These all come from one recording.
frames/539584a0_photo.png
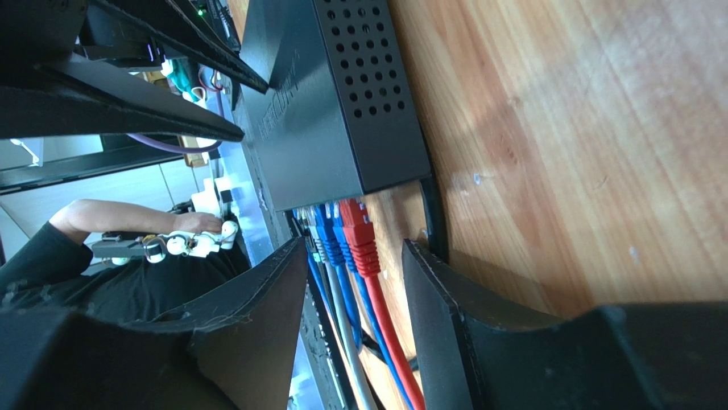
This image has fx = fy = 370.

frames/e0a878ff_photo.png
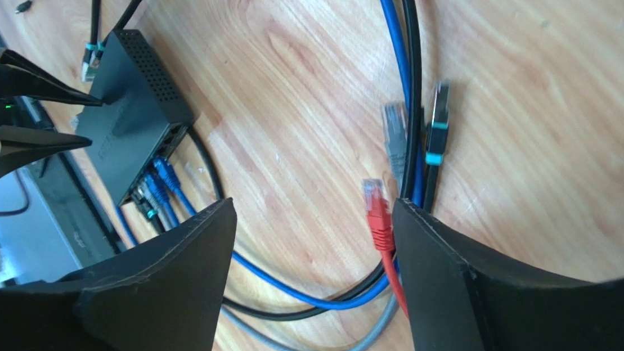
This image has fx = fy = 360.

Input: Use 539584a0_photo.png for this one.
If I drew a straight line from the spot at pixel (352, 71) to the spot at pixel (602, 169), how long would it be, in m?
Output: It's about 0.070 m.
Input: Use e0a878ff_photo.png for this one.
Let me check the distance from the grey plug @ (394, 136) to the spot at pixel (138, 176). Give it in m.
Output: approx 0.254 m
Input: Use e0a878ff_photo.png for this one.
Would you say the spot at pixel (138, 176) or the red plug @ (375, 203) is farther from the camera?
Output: Looks like the spot at pixel (138, 176).
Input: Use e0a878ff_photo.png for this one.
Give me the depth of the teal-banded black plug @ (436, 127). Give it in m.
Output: I'd estimate 0.187 m.
